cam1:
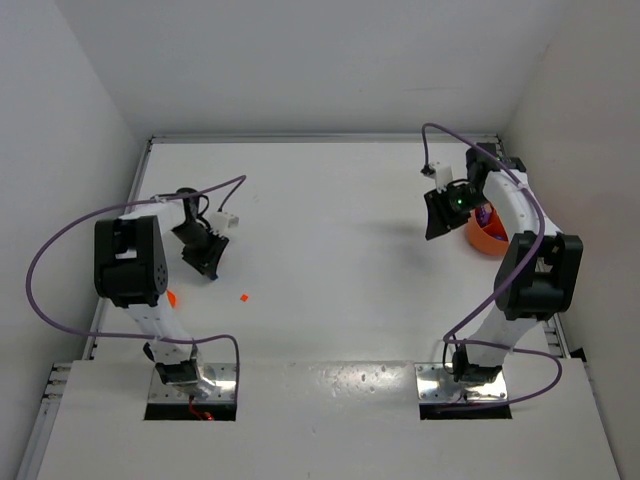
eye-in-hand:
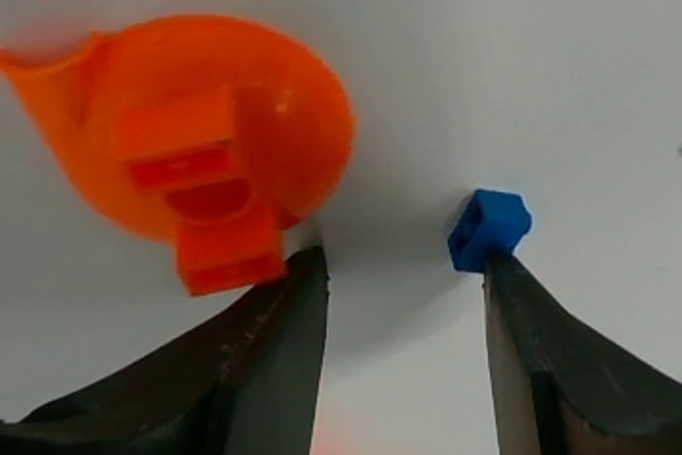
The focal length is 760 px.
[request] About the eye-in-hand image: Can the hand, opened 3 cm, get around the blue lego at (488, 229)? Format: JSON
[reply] {"value": true}
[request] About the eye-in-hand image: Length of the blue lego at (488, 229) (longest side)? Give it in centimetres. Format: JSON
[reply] {"value_cm": 2.0}
